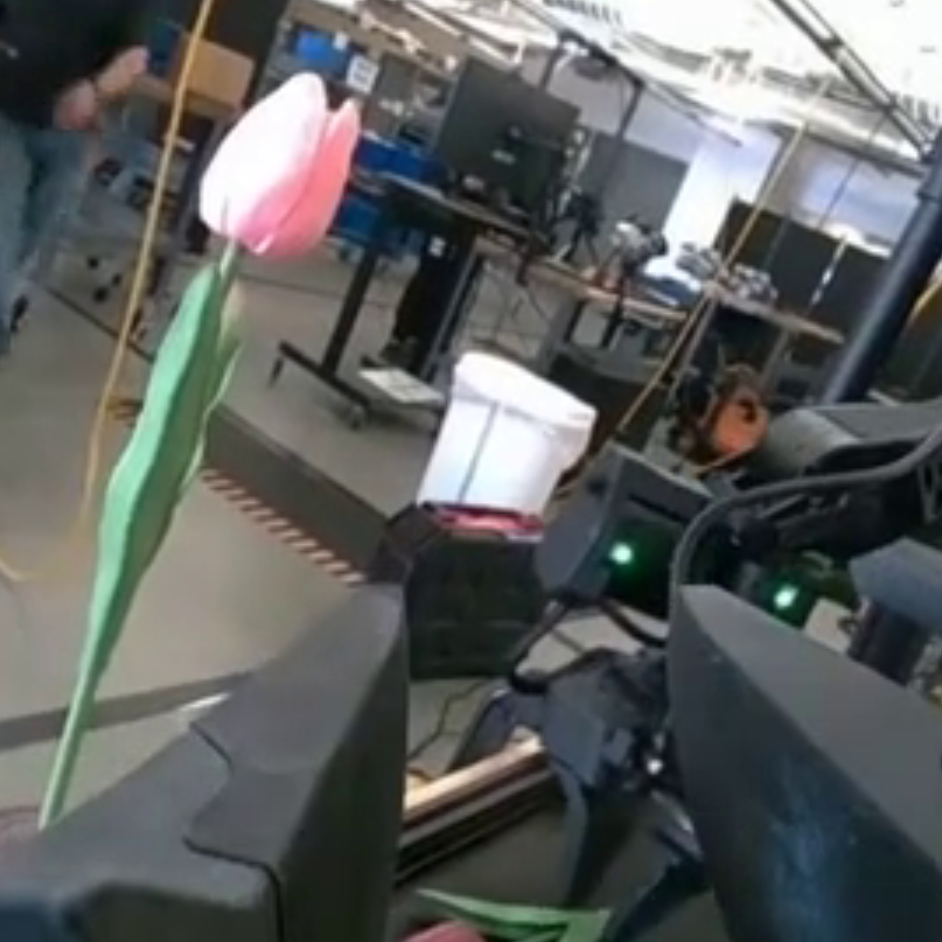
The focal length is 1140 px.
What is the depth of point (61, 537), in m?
2.695
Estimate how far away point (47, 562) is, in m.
2.558
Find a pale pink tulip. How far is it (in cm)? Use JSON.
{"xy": [271, 190], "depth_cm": 26.0}
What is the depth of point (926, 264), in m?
1.160
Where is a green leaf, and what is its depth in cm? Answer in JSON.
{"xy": [194, 365], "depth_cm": 26.0}
